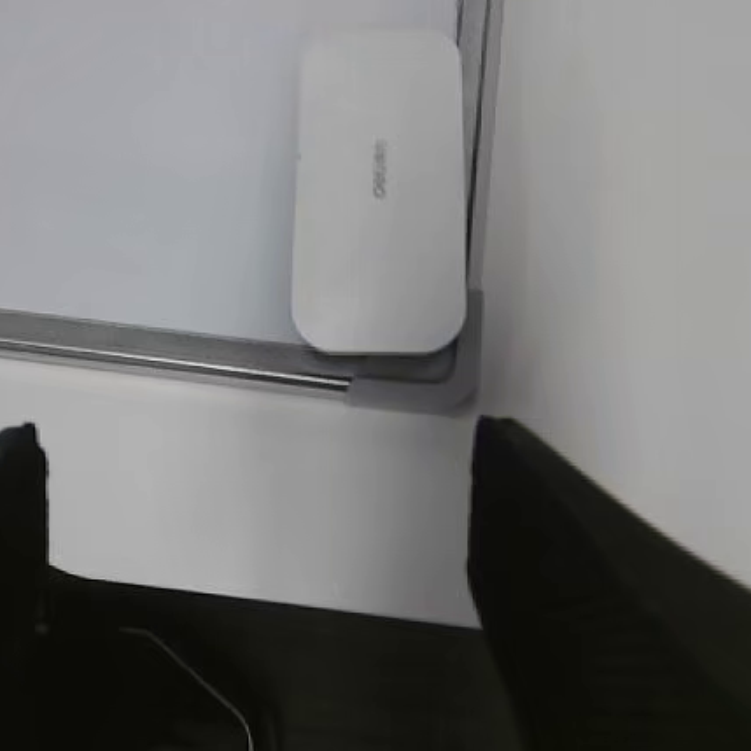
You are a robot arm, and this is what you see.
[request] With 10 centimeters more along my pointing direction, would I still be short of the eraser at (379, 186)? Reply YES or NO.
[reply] YES
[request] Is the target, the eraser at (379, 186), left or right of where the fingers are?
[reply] From what I can see, right.
